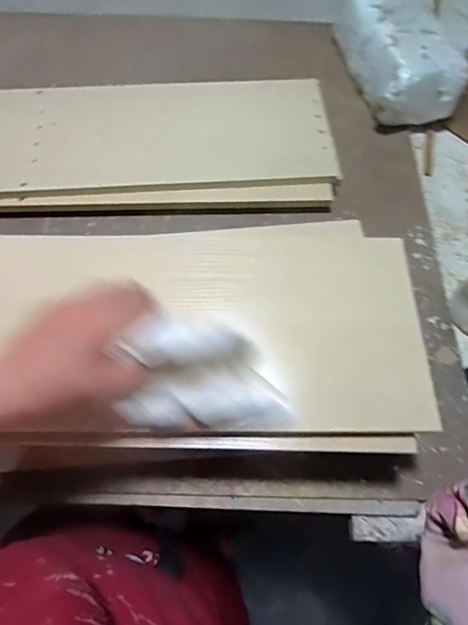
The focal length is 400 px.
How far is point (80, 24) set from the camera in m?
0.74

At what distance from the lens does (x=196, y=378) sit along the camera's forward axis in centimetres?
30.4

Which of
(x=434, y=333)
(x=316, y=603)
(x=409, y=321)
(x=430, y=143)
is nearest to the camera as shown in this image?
(x=409, y=321)

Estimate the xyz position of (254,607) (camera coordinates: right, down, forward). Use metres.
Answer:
(0.062, 0.880, 1.218)

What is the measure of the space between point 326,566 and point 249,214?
1.10 metres

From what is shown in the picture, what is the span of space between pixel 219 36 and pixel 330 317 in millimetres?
606

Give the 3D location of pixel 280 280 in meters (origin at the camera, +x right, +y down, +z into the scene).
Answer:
(0.049, -0.034, 0.431)

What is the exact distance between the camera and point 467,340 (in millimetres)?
524

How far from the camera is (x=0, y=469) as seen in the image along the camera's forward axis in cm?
42.9

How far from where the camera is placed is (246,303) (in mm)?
436

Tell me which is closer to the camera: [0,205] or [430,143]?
[0,205]

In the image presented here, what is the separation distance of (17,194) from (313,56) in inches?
21.48

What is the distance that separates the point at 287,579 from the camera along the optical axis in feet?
4.02

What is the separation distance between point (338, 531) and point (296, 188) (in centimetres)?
107.2

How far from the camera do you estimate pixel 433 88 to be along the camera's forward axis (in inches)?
23.24

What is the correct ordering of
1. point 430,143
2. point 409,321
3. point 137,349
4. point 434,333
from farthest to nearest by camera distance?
point 430,143 > point 434,333 > point 409,321 > point 137,349

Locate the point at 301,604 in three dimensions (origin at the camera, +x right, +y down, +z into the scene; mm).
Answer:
(196, 842, 1176)

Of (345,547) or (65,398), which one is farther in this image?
(345,547)

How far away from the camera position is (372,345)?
405mm

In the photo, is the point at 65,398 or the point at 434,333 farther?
the point at 434,333

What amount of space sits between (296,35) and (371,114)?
8.64 inches

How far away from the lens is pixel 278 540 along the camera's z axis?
4.176 feet

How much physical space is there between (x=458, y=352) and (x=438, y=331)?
3.4cm
